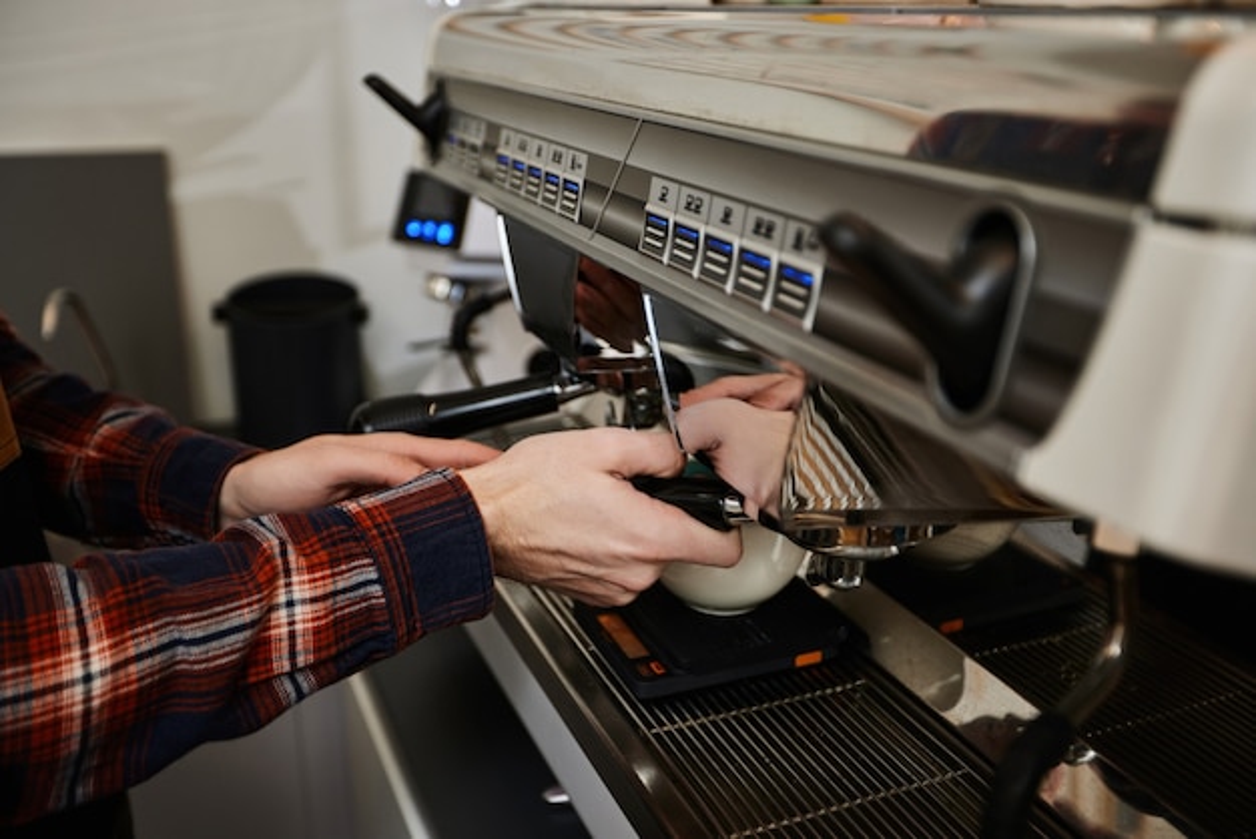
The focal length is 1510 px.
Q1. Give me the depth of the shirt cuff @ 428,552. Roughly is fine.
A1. The camera is 799 millimetres from the shirt cuff @ 428,552.

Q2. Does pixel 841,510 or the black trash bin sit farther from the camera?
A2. The black trash bin is the more distant one.

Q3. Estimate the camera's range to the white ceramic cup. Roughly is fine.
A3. The white ceramic cup sits about 942 millimetres away.

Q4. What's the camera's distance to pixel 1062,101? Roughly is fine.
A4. Close to 560 millimetres.

